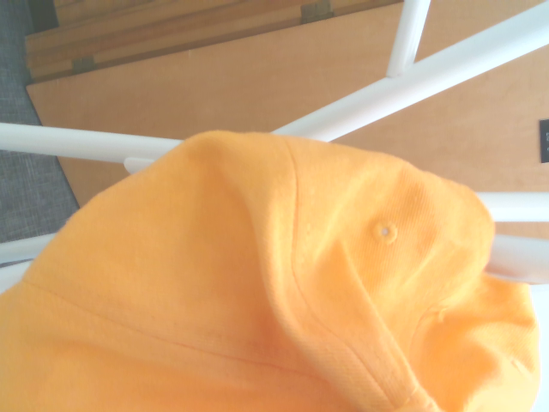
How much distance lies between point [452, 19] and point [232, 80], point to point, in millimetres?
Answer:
~639 mm
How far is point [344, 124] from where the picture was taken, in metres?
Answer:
Depth: 0.276 m.
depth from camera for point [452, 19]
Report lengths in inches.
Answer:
54.4 in or so.
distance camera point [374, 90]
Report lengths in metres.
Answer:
Approximately 0.269 m.
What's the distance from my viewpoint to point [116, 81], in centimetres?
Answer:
Looks like 167.7 cm.
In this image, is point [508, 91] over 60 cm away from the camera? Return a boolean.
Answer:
True
